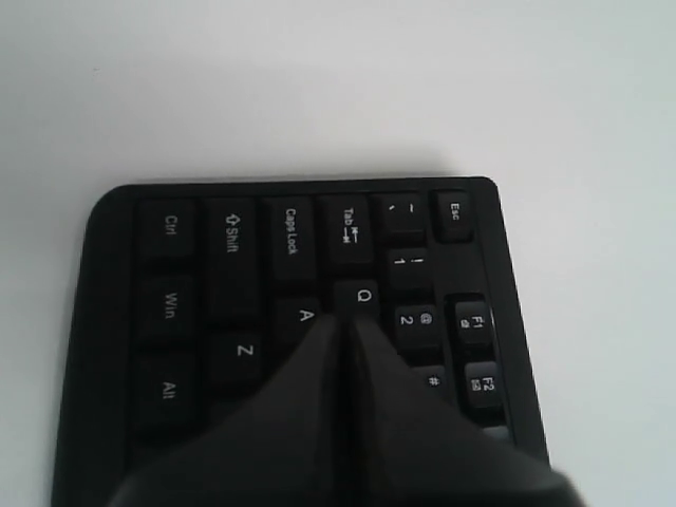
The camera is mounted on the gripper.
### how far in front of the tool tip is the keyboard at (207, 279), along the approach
4.4 centimeters.

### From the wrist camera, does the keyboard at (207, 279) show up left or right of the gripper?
Left.

